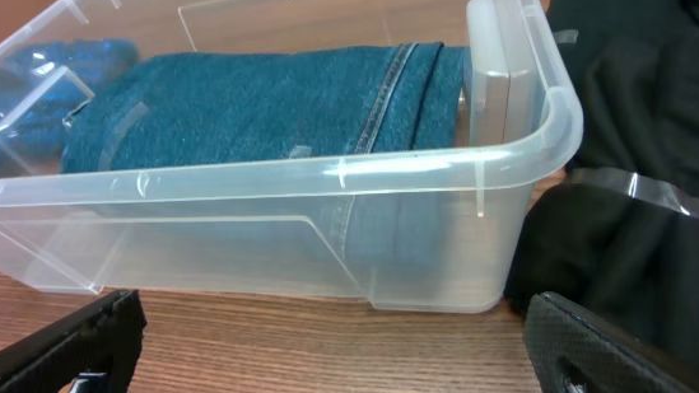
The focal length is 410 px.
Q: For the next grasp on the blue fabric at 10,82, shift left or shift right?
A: left
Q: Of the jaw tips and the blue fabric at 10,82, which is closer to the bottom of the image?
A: the jaw tips
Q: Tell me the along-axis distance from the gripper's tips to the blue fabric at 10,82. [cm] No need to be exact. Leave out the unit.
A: 28
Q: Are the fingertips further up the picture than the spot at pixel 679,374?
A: yes
